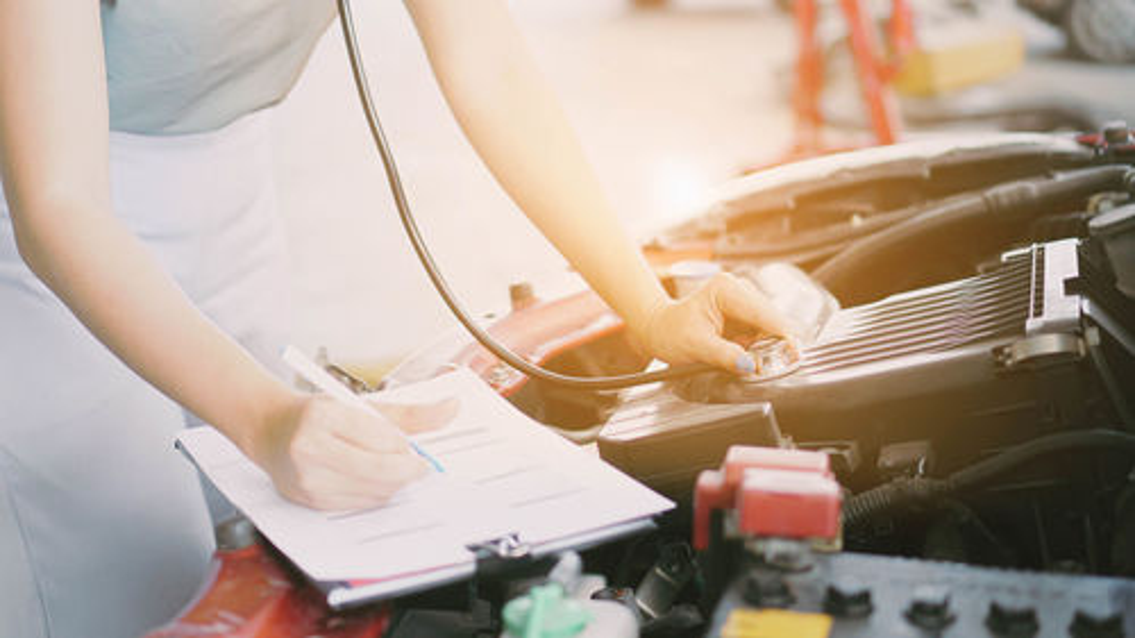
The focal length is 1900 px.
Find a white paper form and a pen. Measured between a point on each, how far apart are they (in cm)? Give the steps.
White paper form: pixel (448, 502), depth: about 109.0 cm
Pen: pixel (339, 391), depth: about 113.3 cm
Offset in the image plane: about 9.2 cm
Depth offset = 113.3 - 109.0 = 4.3 cm
Distance = sqrt(offset in the image plane^2 + depth offset^2) = sqrt(9.2^2 + 4.3^2) = 10.2 cm
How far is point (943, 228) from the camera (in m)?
1.466
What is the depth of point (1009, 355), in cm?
108.8
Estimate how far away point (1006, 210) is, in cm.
146.2
